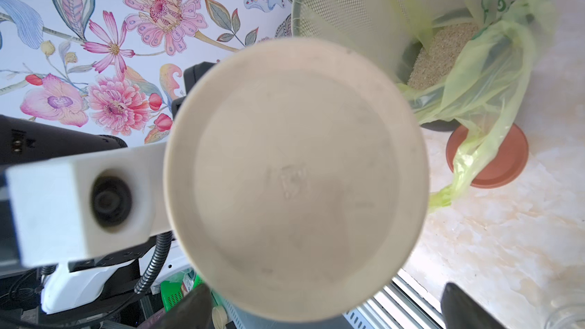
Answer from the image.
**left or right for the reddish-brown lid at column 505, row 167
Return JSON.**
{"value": "right"}

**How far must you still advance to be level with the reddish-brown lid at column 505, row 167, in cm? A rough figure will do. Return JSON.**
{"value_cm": 18}

